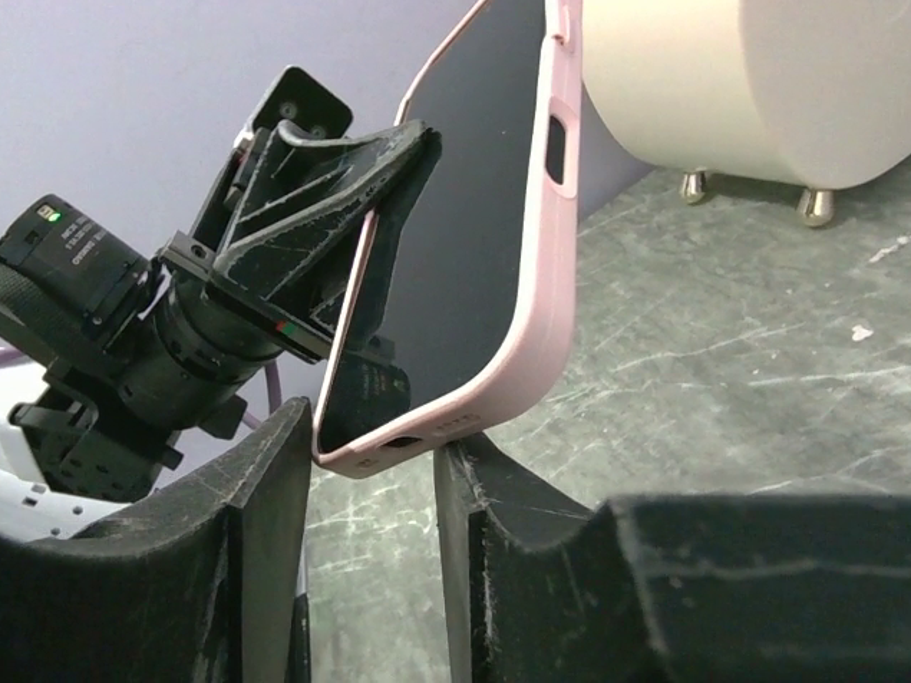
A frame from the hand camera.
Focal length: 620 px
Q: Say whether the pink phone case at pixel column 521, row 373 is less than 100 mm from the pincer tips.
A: Yes
